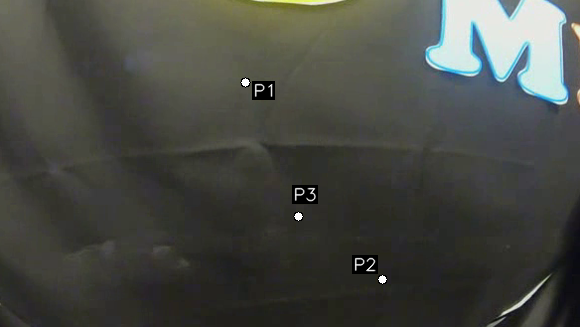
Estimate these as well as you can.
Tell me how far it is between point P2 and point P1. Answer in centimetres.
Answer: 48.5
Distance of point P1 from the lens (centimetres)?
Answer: 50.2
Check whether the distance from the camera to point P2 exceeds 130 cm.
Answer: no
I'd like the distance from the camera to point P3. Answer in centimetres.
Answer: 59.3
